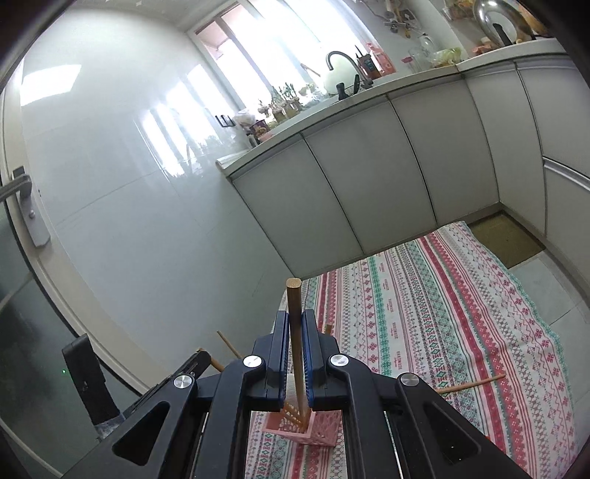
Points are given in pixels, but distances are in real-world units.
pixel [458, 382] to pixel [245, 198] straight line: 107.4 cm.
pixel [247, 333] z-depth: 79.4 cm.
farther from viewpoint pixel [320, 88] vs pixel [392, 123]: Pixel [320, 88].
